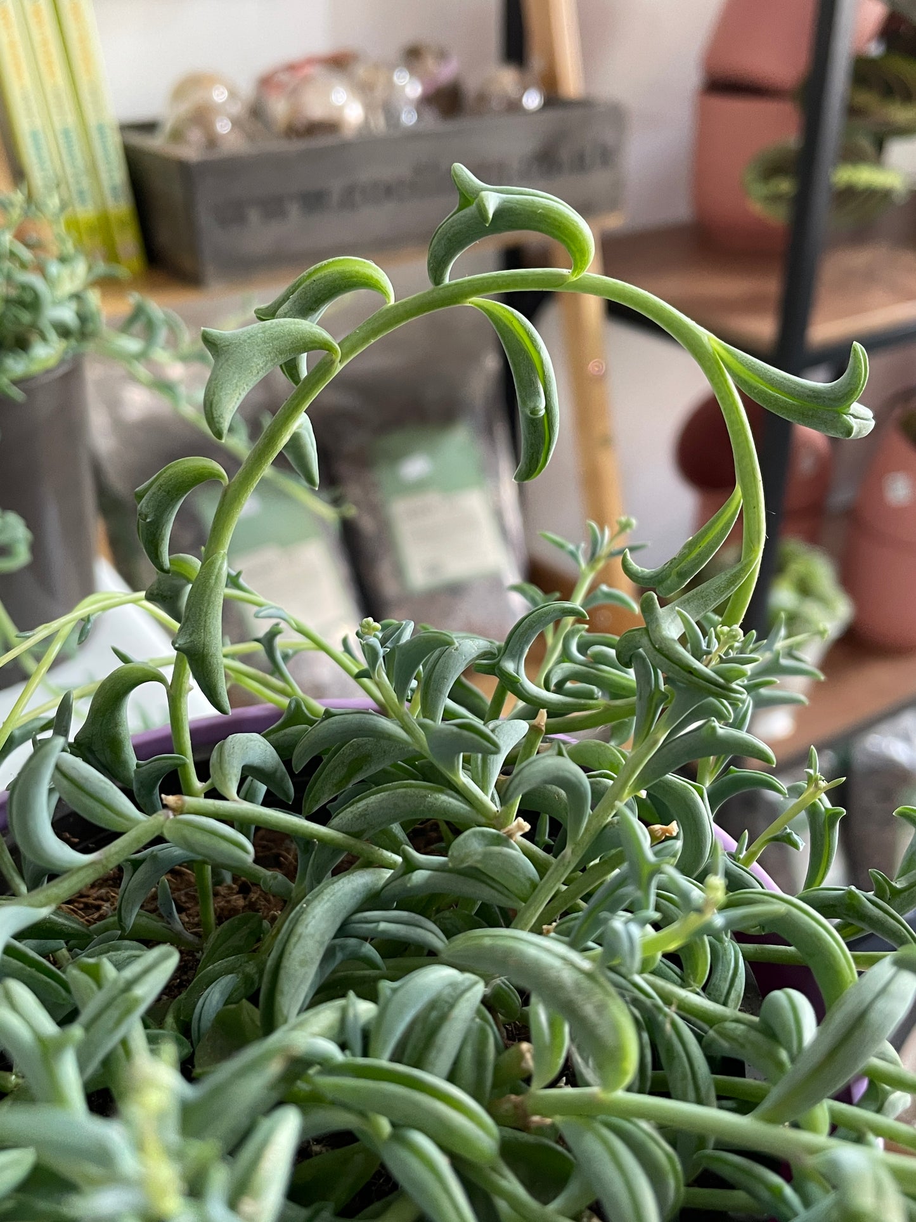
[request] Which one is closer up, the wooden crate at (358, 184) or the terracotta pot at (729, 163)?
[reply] wooden crate
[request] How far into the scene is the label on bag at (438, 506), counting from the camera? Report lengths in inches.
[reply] 45
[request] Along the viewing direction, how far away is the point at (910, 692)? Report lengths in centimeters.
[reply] 127
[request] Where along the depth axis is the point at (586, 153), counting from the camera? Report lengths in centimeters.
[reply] 104
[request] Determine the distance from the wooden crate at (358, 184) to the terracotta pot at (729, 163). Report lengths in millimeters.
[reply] 310
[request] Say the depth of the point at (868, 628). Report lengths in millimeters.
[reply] 1299
